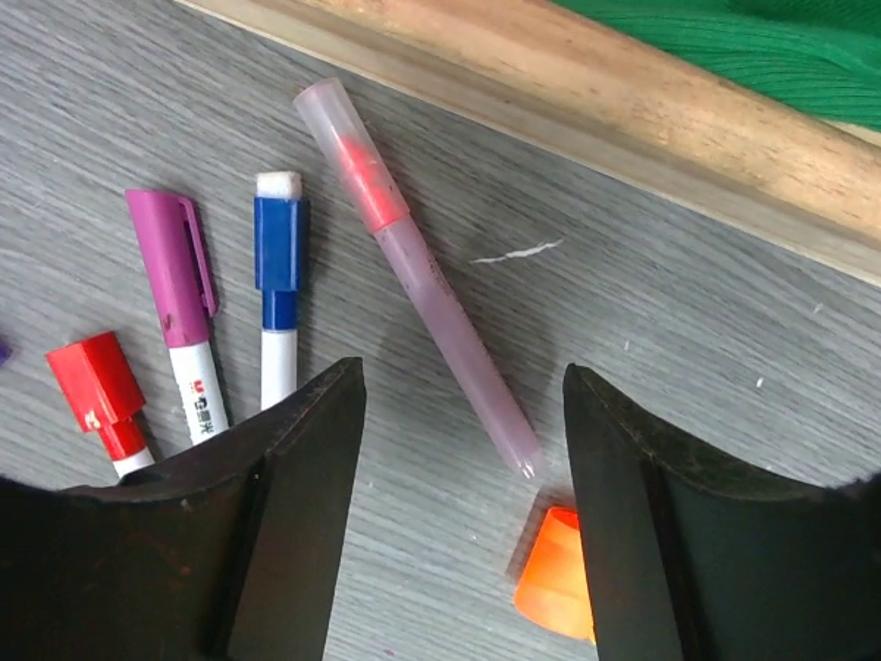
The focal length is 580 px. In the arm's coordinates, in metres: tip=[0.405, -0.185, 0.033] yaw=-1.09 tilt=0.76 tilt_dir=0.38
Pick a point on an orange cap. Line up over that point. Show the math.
Orange cap: at (552, 598)
Where the gripper would land: (459, 368)
Offset right in the image ≈ 0.027 m
Offset up in the image ≈ -0.067 m
Image right, in the arm's axes = (cos(yaw), sin(yaw)) = (cos(-1.09), sin(-1.09)) = (0.462, -0.887)
Image up, in the arm's axes = (-sin(yaw), cos(yaw)) = (0.887, 0.462)
Move = offset right * image right + offset up * image up = 0.027 * (0.462, -0.887) + (-0.067) * (0.887, 0.462) = (-0.047, -0.055) m
Target = tip + move = (0.405, -0.185) + (-0.047, -0.055) = (0.358, -0.240) m
Length of the move = sqrt((-0.047)^2 + (-0.055)^2) = 0.072 m
Lined up before the move (within 0.02 m)? 0.072 >= 0.02, so no
